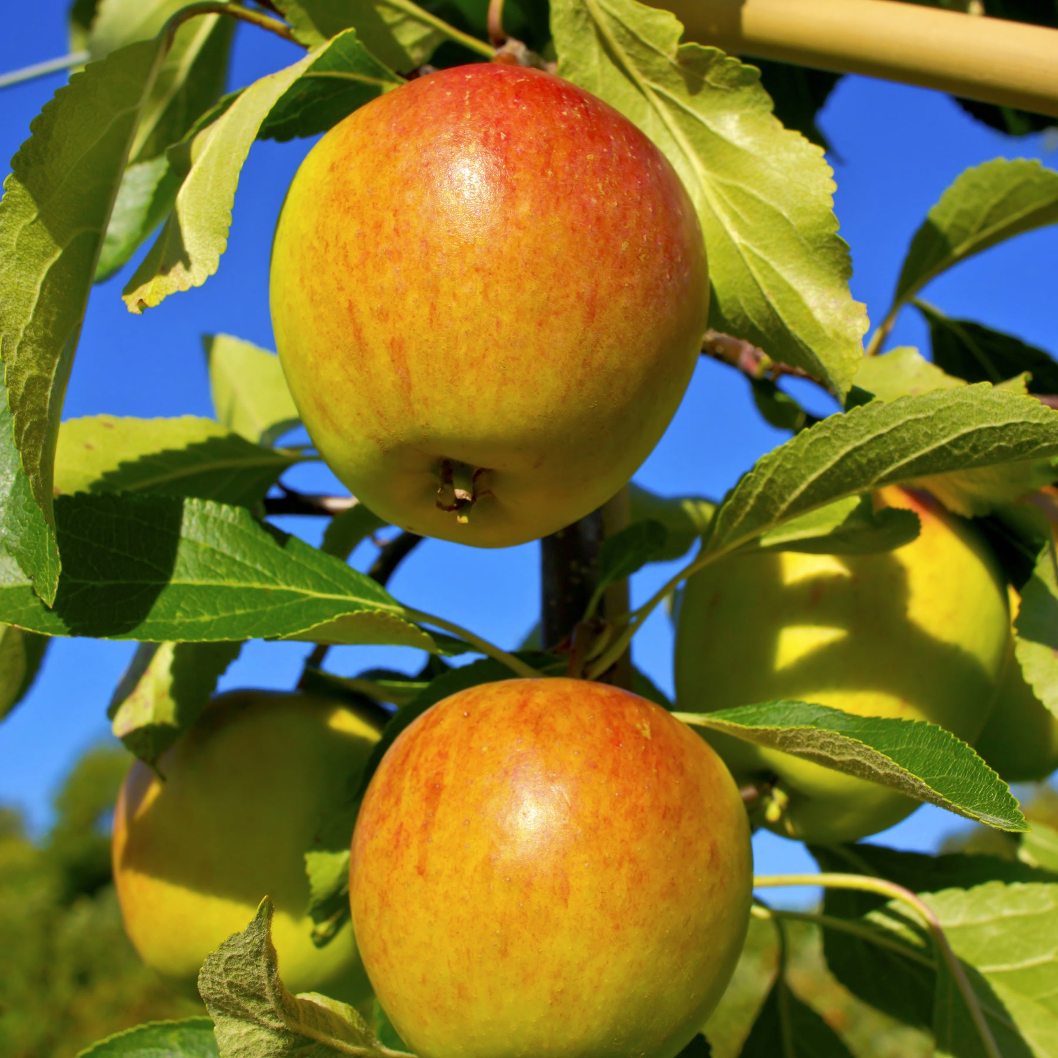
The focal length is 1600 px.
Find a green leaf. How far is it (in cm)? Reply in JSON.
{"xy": [877, 756], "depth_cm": 25.7}
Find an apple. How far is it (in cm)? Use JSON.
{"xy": [486, 301], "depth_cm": 25.2}
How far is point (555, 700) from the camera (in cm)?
27.4
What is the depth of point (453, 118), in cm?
26.5
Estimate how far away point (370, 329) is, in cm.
25.7
